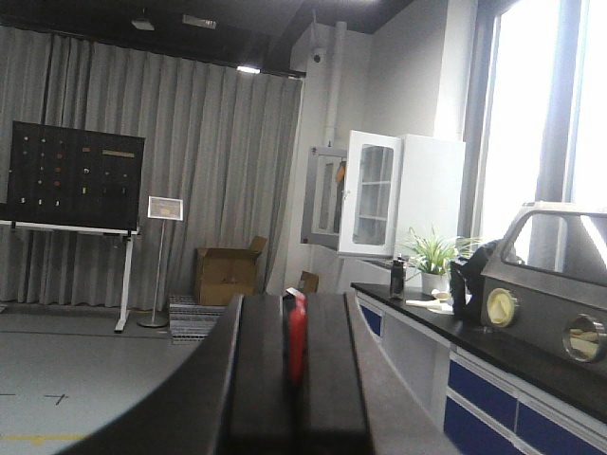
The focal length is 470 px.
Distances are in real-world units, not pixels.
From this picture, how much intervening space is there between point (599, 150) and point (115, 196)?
3222mm

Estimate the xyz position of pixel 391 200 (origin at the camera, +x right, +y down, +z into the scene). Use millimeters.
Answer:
(606, -38, 2885)

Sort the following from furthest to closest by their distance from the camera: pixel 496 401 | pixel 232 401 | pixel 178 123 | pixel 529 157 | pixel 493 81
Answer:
pixel 178 123
pixel 493 81
pixel 529 157
pixel 496 401
pixel 232 401

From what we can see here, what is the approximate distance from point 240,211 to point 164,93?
1.328 m

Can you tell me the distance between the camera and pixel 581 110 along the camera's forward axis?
2.585m

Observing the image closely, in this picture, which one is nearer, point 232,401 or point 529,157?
point 232,401

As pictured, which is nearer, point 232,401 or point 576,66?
point 232,401

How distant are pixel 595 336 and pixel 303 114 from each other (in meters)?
3.593

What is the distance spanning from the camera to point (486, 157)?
3377mm

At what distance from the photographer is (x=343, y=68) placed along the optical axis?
466.5 centimetres

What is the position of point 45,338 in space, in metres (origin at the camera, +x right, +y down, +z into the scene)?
(-1.740, 0.934, 3.328)

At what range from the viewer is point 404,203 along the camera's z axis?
2874mm

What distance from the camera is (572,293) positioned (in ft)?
4.873

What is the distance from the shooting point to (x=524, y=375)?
1.436 metres

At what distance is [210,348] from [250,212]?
4528 millimetres

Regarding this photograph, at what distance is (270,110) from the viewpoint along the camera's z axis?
461.5 cm

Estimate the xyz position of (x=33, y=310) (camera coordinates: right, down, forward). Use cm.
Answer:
(-219.0, 87.9, 399.1)

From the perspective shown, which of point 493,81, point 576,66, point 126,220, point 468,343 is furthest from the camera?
point 126,220

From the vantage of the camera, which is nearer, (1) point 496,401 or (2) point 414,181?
(1) point 496,401

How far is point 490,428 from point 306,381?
1.777 m

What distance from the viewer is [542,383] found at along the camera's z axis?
136.8cm

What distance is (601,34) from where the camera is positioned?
2481 mm

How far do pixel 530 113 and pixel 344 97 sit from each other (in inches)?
80.62
